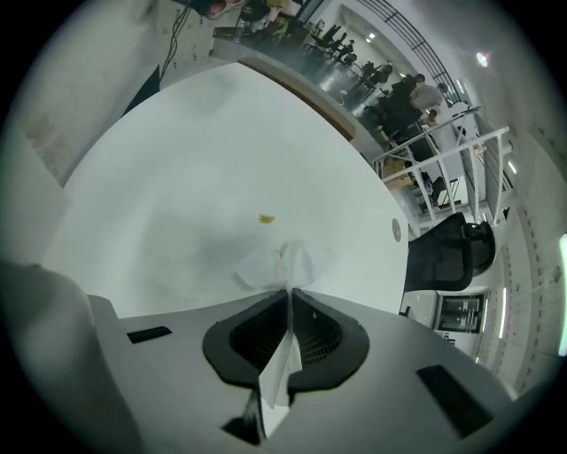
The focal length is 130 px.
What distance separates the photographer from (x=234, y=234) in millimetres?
117

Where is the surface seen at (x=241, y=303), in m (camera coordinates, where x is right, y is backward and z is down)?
(-0.047, -0.116, 0.076)

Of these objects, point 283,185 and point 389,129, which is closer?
point 283,185

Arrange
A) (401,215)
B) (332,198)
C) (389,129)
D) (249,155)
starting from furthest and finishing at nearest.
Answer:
(389,129) > (401,215) > (332,198) > (249,155)

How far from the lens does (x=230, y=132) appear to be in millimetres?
132

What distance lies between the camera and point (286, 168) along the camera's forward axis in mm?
158

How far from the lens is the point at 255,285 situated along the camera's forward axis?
0.119m

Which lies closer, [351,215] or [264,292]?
[264,292]

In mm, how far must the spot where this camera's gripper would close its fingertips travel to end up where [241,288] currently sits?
39

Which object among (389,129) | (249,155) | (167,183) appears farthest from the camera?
(389,129)

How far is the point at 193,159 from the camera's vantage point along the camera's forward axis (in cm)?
10.9

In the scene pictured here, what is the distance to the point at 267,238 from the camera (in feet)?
0.428

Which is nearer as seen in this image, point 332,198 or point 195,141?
point 195,141

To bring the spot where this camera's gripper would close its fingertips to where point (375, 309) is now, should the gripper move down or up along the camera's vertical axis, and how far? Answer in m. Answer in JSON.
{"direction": "down", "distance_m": 0.097}

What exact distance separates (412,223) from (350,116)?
2368 mm

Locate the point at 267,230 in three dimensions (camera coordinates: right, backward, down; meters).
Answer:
(-0.023, -0.132, 0.004)

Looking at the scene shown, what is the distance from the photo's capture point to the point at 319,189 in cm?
17.6

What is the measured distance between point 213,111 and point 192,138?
55 millimetres

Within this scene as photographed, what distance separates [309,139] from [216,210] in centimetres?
17.6

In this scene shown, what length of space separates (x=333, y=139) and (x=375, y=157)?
8.227 feet

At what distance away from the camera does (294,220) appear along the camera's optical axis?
149 mm

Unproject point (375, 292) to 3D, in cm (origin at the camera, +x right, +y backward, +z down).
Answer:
(15.1, -19.9, 11.7)

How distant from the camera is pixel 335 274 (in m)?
0.163

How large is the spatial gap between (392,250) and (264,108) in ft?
1.183

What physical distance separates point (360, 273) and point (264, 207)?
0.171 m

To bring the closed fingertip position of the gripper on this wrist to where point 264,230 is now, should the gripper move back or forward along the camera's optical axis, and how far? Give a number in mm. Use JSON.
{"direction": "forward", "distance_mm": 25}

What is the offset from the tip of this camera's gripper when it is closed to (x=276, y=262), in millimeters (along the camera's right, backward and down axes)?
(-6, -22, -17)
